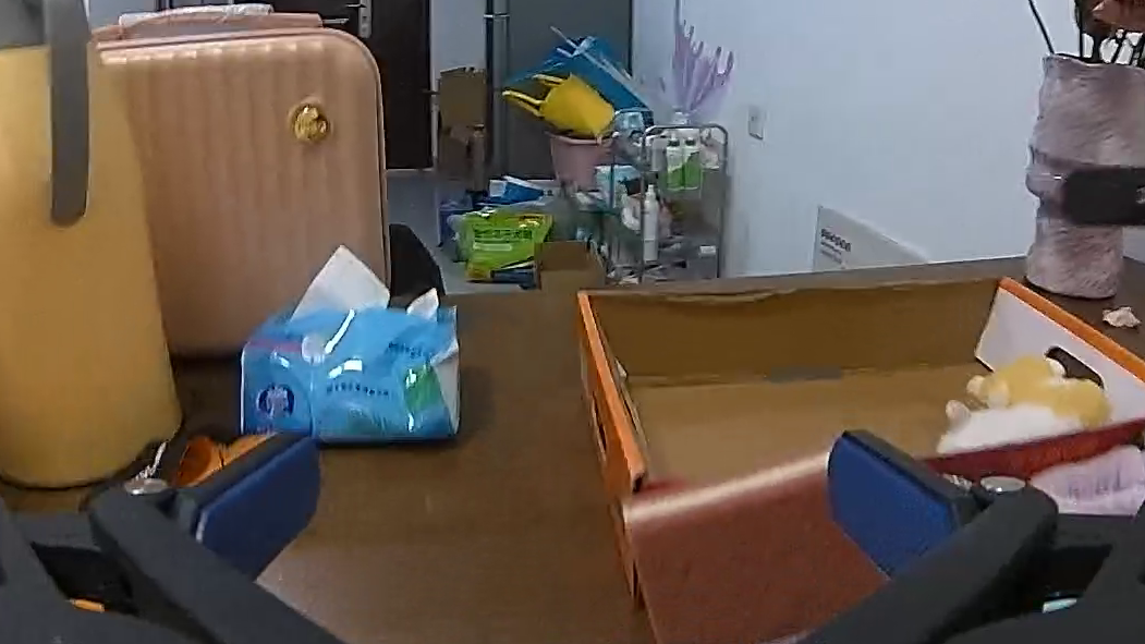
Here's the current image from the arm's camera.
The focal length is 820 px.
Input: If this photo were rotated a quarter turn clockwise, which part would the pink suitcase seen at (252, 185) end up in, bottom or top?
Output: top
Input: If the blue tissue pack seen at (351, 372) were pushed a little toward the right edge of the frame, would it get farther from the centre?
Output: no
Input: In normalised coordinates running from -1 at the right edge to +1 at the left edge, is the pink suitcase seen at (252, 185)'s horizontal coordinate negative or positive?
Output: positive
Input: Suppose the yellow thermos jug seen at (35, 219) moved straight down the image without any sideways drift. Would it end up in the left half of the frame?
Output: yes
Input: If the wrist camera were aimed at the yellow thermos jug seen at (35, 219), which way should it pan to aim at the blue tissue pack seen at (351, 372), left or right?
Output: right
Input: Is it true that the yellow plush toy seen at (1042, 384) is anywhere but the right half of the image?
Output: no
